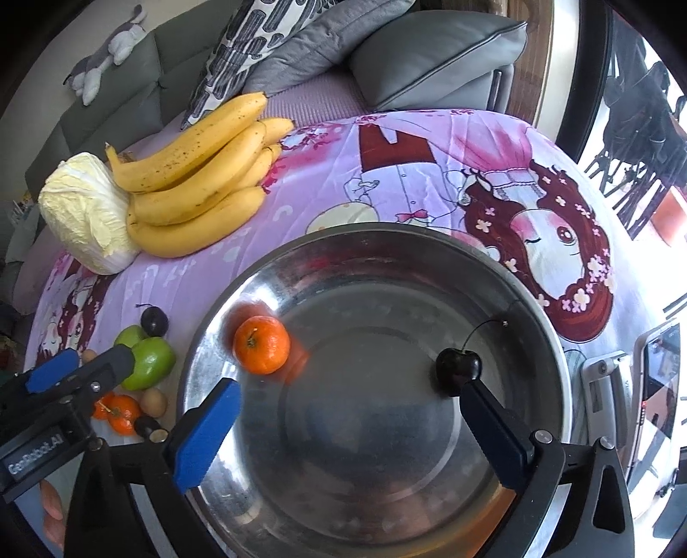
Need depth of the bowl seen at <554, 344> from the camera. 4.5 inches
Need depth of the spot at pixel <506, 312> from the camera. 5.5 inches
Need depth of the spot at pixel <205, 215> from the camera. 8.7 inches
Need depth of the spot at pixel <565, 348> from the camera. 5.4 inches
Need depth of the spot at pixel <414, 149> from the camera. 9.9 inches
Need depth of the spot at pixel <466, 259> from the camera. 5.9 inches
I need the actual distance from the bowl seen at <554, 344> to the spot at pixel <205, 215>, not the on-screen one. 11.8 inches
